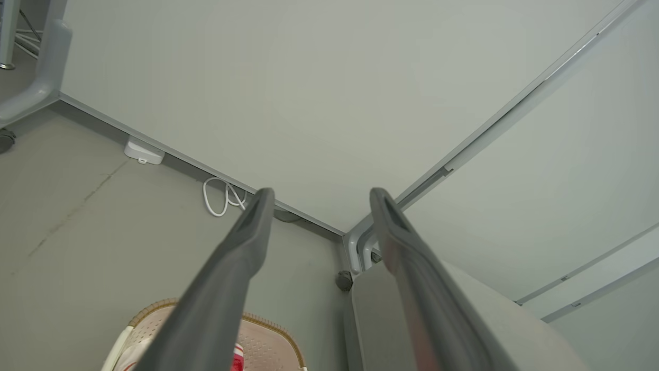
**Point to the basket, then give the depth in millimetres.**
(268, 338), 475 millimeters

**I'd like the distance from the camera to the spot at (155, 73). (in millimetres) Number only.**
579

**Estimate how far the spot at (350, 225) lies from the spot at (89, 211) in the physical scene. (in millimetres) Number only.**
724

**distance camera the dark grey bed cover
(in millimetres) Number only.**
no dark grey bed cover visible

